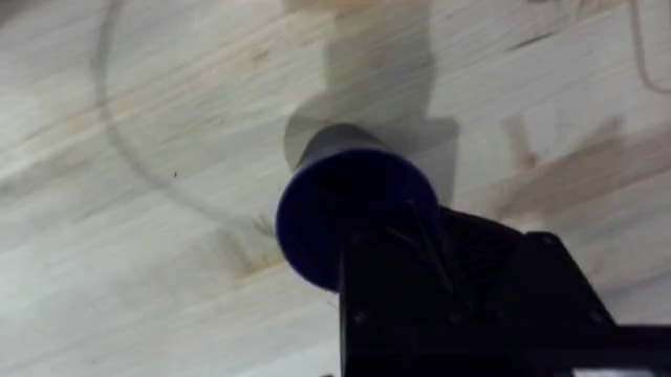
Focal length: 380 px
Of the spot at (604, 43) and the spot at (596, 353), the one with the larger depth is the spot at (604, 43).
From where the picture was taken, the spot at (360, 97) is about 257 millimetres away.
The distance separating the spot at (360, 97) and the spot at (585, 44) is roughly 156 millimetres.
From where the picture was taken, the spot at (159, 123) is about 253 millimetres away.
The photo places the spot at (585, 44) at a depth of 257 millimetres.
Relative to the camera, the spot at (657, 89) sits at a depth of 273 millimetres.
